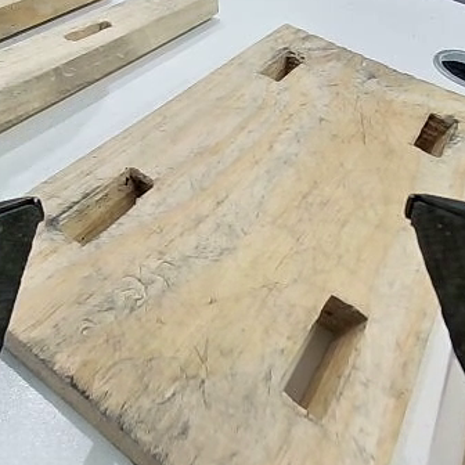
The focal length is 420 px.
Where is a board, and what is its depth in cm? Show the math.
Location: (226, 302)
Opposite edges: (33, 193), (432, 321)
Span in pixels = √((432 - 33)² + (321 - 193)²) = 419 px
Real span ≈ 14.1 cm
Distance from the camera = focal length × real span / span in pixels = 420 × 14.1 / 419 = 14.1 cm
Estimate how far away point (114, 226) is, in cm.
14.4
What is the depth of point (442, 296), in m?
0.083
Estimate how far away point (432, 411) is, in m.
0.140
